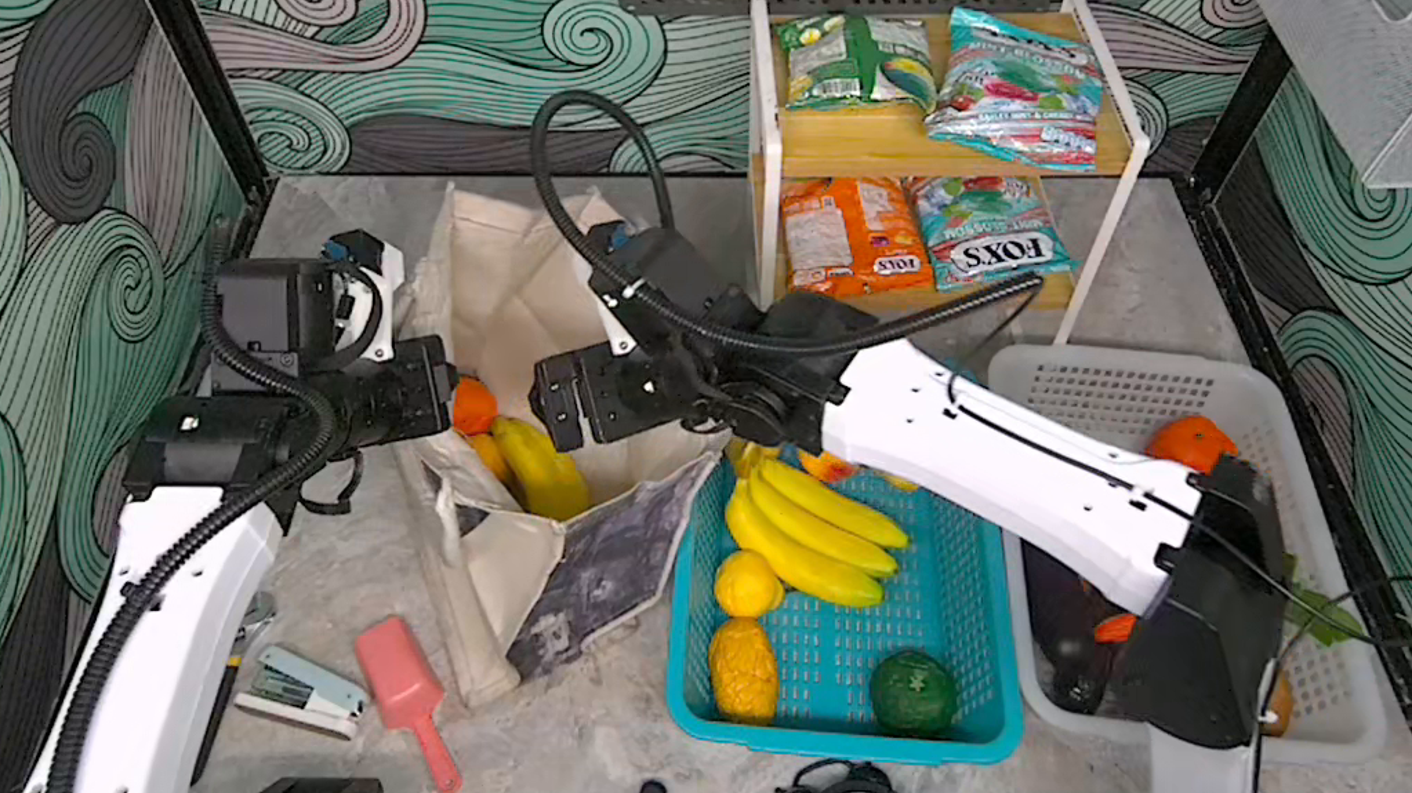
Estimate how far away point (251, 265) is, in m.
0.566
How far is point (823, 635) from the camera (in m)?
0.882
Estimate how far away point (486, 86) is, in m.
1.184
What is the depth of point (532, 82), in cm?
117.4
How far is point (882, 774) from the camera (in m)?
0.798
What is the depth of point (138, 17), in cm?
103.0
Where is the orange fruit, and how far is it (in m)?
(474, 414), 0.962 m
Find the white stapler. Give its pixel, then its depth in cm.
(305, 695), 81.9 cm
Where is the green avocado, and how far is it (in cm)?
(913, 695), 79.1 cm
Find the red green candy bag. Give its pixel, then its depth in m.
(1012, 93), 0.781 m
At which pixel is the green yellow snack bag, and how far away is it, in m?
(845, 57), 0.800 m
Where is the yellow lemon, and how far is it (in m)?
(747, 586), 0.860 m
